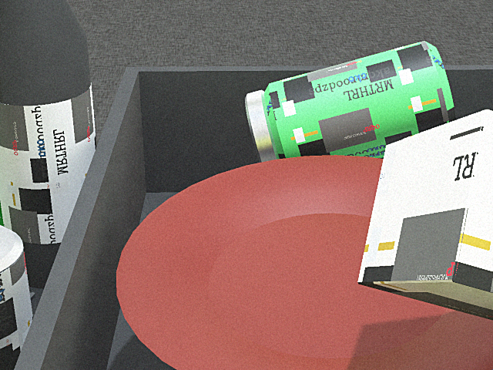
| which nearer the plate at pixel (281, 278) or the jar at pixel (352, 105) | the plate |
| camera proximity the point at (137, 90) vs the point at (371, 148) | the point at (371, 148) |
| the point at (64, 286) camera distance | 47 cm |
| depth reading for the point at (464, 105) | 79 cm |
| the point at (457, 36) depth estimate | 408 cm |
| nearest pick (the point at (36, 239), the point at (98, 112)) | the point at (36, 239) |
